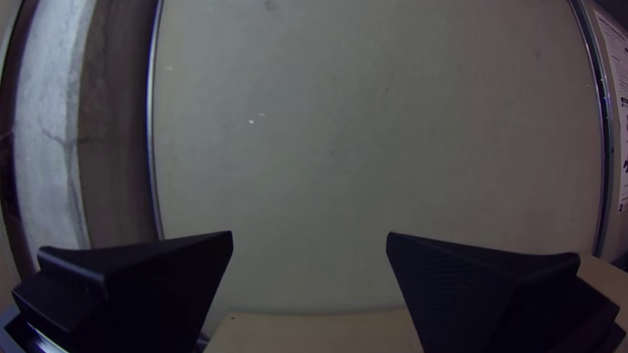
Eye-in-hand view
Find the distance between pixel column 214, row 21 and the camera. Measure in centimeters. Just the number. 58.3
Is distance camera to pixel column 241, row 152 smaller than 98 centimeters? yes
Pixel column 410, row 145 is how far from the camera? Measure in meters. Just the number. 0.570
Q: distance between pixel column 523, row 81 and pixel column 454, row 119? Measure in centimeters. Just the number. 30.0
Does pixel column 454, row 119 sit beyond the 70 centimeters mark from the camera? no
